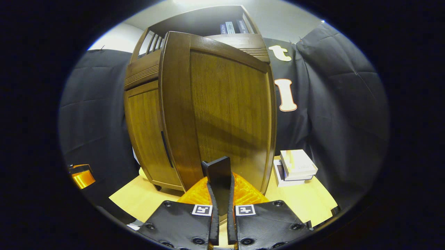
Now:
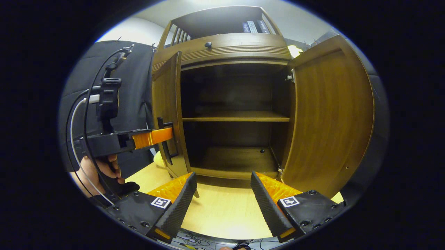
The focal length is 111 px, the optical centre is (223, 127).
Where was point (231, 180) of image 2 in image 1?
hidden
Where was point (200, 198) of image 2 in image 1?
hidden
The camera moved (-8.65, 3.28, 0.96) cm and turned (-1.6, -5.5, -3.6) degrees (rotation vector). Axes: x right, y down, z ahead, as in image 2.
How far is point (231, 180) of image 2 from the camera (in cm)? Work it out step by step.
Match in image 1: hidden, so can't triangulate
Estimated depth ≈ 52.5 cm
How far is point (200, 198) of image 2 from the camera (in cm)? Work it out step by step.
Match in image 1: hidden, so can't triangulate
Estimated depth ≈ 39.5 cm
